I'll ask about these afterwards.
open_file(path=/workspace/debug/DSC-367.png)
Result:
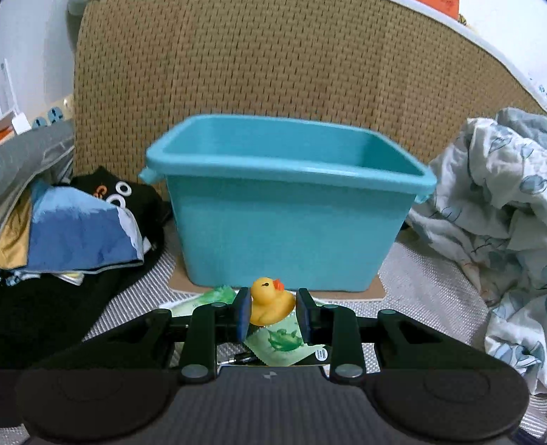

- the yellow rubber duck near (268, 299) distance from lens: 15.2 centimetres
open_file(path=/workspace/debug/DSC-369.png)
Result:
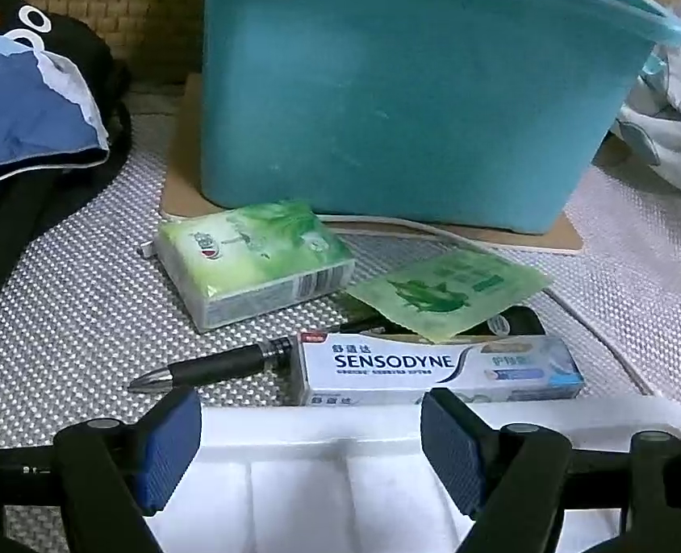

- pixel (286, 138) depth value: 28.5 centimetres
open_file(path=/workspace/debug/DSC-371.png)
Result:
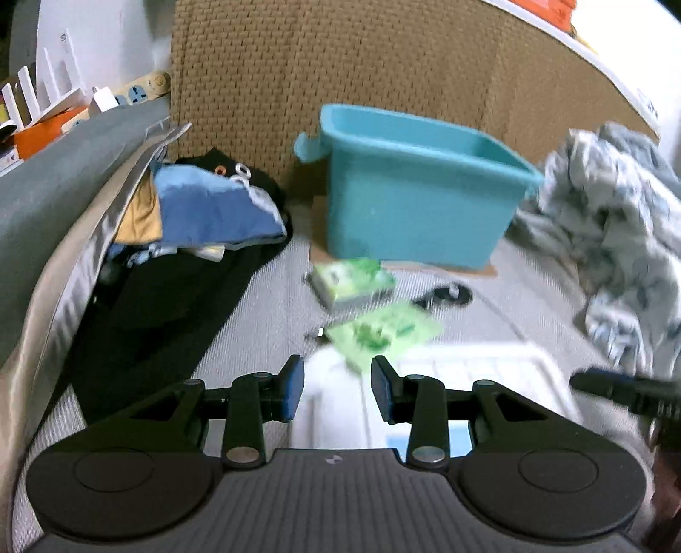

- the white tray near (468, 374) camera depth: 25.4 centimetres
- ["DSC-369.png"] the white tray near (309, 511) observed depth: 18.5 centimetres
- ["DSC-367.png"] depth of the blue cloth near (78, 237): 24.2 centimetres
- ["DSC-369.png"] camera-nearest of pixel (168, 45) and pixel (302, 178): Pixel (302, 178)
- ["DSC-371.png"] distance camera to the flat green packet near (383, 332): 27.2 centimetres
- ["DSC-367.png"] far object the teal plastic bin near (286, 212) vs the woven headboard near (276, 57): The woven headboard
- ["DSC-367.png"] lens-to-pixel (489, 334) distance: 20.3 centimetres
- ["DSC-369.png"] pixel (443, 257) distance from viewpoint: 31.7 centimetres
